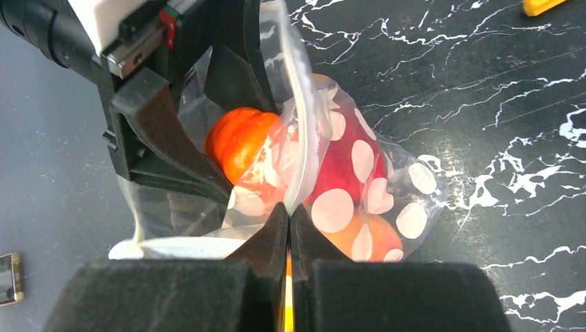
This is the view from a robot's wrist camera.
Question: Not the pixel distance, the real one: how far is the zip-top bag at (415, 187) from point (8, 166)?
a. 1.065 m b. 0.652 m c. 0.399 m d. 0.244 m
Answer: b

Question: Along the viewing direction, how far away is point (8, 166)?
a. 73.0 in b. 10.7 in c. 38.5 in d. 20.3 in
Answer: d

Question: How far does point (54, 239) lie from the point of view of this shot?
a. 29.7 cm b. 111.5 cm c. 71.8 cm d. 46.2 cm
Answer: d

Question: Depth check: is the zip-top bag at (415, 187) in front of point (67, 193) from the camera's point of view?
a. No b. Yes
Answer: b

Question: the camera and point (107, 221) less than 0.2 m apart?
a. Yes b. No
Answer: b

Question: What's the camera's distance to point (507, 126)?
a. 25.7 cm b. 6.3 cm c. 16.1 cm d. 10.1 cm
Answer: a

